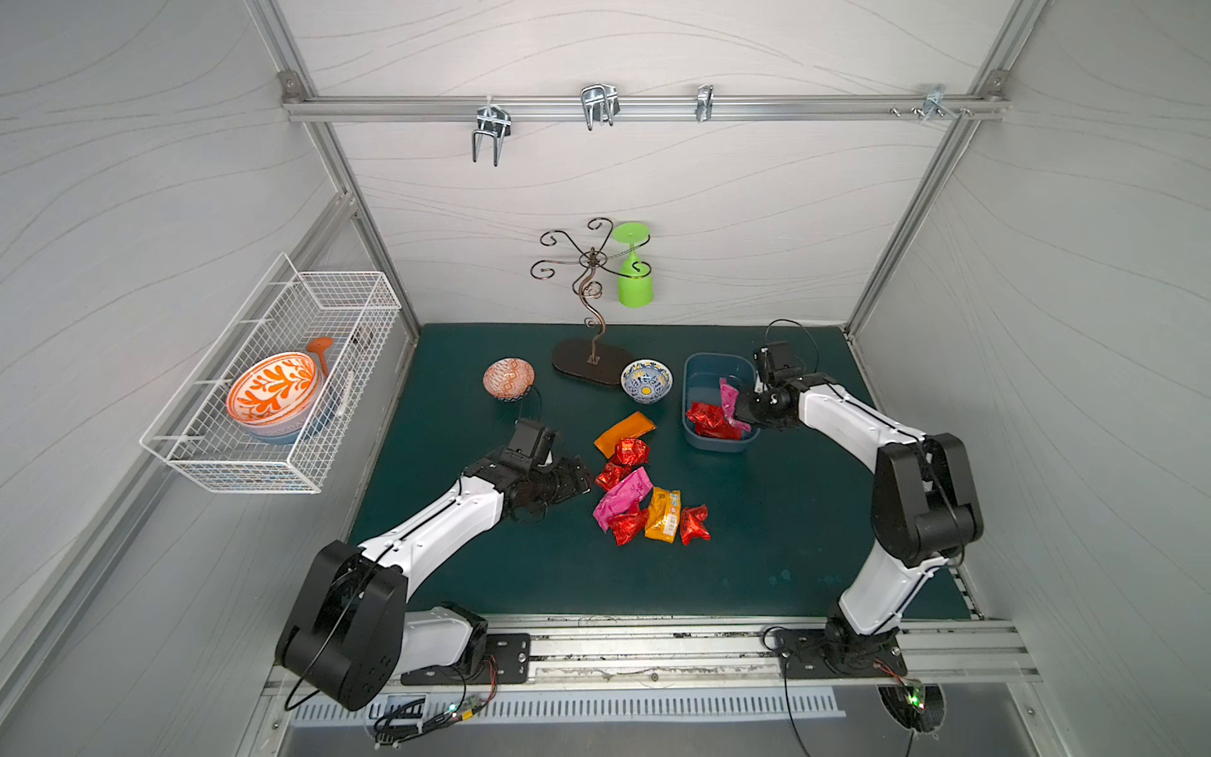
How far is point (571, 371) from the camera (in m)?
1.128
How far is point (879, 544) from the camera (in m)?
0.540
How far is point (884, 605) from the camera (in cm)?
59.0
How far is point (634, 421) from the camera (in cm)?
103.3
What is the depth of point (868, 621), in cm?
62.4
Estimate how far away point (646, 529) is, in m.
0.880
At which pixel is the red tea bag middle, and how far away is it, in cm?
(612, 472), 94.1 cm
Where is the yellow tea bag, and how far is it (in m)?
(663, 513), 0.879 m
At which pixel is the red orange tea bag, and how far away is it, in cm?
(630, 450), 96.8 cm
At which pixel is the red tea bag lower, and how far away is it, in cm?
(629, 525), 86.7 cm
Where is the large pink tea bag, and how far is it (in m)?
(634, 488), 0.907 m
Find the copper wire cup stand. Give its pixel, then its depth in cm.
(593, 363), 114.8 cm
